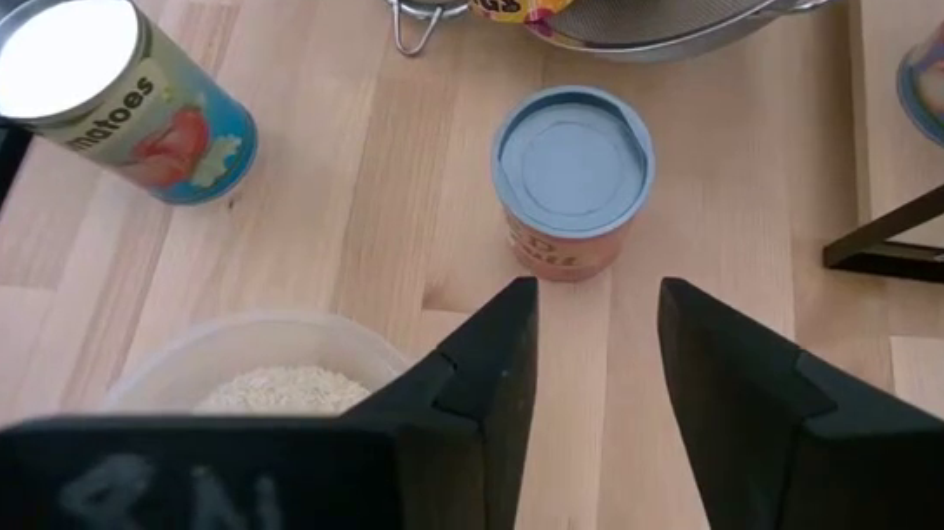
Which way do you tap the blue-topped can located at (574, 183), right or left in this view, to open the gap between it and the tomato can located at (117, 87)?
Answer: right
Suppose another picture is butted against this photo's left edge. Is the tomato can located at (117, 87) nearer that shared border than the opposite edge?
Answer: yes
